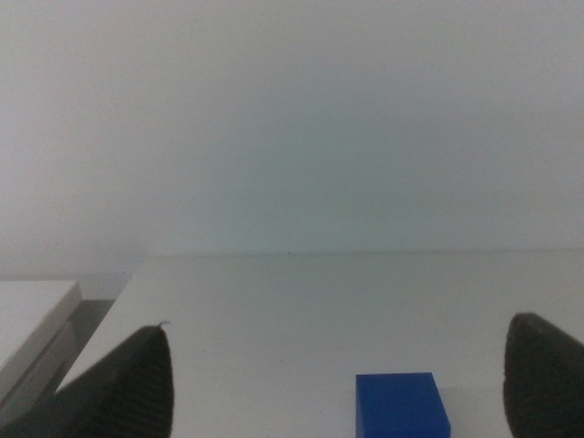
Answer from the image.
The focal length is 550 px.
* **jaw tip to the blue cube distance (cm):** 23.6
